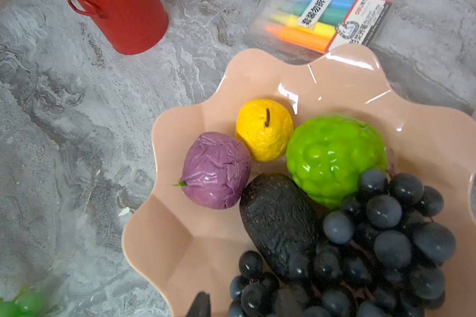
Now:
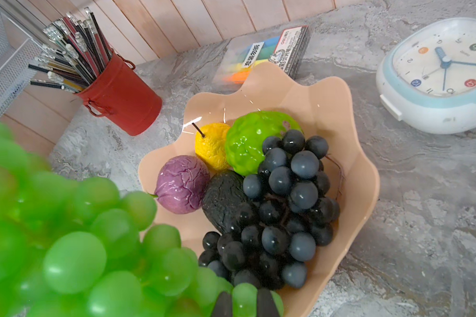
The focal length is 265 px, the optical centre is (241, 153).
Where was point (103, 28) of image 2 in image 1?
out of view
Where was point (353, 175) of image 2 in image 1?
[461, 252]
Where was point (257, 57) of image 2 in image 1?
[320, 17]
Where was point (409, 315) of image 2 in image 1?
out of view
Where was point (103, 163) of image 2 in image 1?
[72, 77]
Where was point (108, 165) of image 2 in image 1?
[80, 82]
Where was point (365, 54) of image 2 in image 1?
[454, 73]
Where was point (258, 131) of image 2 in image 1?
[354, 152]
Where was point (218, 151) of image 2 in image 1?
[275, 145]
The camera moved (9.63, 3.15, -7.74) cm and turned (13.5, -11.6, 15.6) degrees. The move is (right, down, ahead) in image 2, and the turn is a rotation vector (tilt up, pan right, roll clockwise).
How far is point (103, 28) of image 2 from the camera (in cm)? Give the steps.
Same point in image 1: out of view, so can't triangulate
Depth ≈ 63.6 cm
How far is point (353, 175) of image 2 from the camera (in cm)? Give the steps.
Same point in image 1: (461, 252)
Lens distortion: small, but non-square pixels can throw off triangulation
Depth ≈ 19.6 cm
